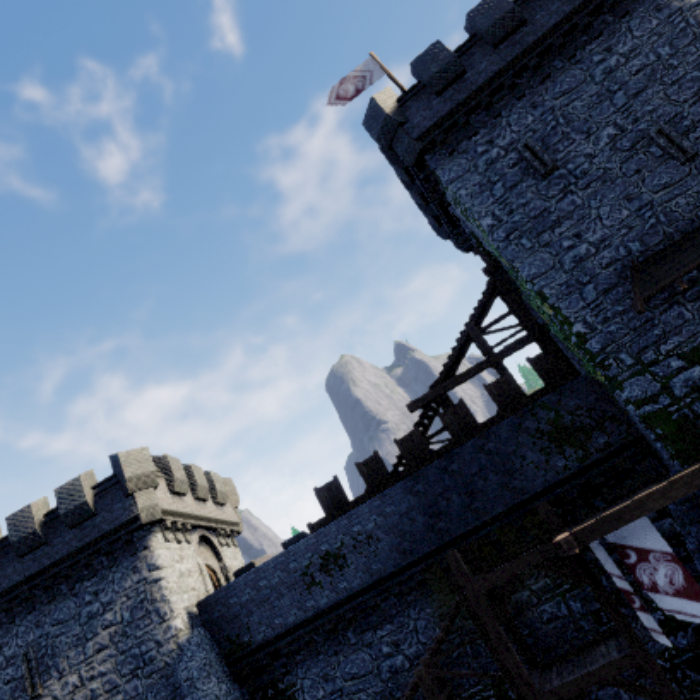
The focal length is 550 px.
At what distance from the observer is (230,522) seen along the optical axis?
1181 inches

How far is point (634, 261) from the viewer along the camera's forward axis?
18.2 meters

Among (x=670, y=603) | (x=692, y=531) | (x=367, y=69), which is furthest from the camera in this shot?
(x=367, y=69)

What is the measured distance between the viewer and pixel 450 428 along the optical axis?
21.9 meters

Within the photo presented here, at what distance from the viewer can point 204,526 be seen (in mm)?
26636

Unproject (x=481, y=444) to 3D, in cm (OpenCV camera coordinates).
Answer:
(461, 340, 2048)

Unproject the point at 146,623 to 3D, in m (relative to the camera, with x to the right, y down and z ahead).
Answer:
(-8.06, 10.71, 20.81)

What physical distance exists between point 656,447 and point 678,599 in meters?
5.41

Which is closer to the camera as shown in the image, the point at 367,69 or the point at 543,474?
the point at 543,474

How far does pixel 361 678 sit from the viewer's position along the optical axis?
2014cm

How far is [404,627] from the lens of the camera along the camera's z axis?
20.2m

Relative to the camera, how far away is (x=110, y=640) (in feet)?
68.3

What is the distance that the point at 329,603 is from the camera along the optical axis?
20.6 m

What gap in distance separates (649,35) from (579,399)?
492 inches

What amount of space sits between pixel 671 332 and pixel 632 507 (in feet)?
19.8

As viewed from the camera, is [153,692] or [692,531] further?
[153,692]

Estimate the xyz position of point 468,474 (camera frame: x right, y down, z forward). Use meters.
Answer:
(4.10, 4.49, 20.34)

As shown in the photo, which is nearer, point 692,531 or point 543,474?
point 692,531

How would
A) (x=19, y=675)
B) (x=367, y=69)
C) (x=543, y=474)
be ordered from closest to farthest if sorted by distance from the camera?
(x=543, y=474) → (x=19, y=675) → (x=367, y=69)

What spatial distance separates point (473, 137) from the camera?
69.6 ft

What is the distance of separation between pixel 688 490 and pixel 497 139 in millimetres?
13311

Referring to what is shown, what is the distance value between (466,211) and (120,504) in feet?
59.8

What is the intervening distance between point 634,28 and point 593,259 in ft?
27.3
